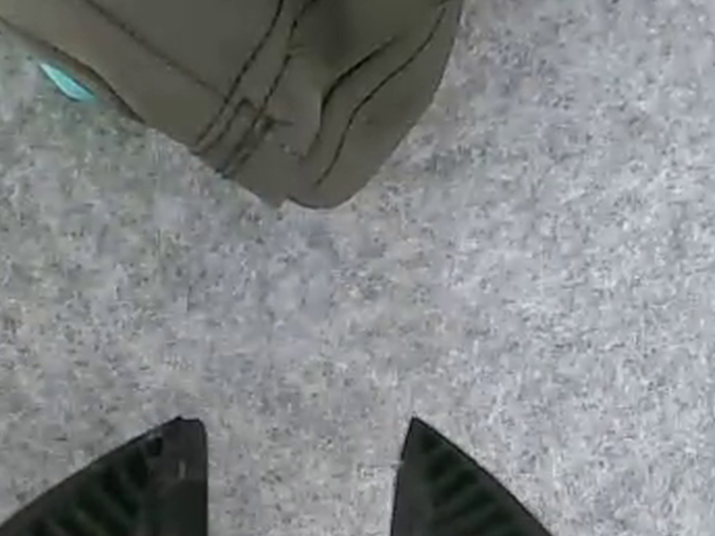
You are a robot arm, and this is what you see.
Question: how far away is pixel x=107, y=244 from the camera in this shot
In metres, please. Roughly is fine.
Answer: ~0.20 metres

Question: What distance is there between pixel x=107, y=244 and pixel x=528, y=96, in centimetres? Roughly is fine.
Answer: ~10 centimetres

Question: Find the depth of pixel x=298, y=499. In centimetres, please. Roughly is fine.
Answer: ~22 centimetres

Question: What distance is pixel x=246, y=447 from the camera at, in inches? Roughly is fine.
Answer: ~8 inches

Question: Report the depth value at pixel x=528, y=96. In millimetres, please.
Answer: ~205 millimetres

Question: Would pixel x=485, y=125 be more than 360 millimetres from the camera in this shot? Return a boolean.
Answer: False

